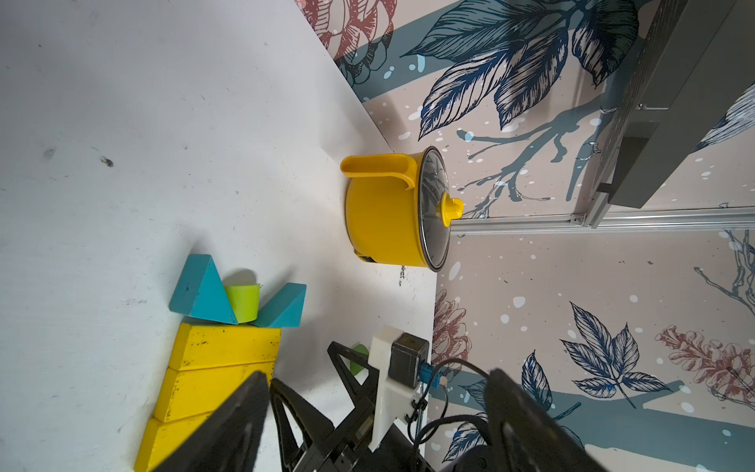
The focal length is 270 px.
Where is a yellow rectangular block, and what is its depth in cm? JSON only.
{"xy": [205, 346], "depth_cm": 20.4}
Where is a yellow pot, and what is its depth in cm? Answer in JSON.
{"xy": [402, 209], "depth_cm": 34.0}
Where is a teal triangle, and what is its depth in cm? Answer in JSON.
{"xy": [279, 313], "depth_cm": 25.3}
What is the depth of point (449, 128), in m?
0.539
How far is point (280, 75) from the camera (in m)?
0.295
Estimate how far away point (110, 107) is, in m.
0.169
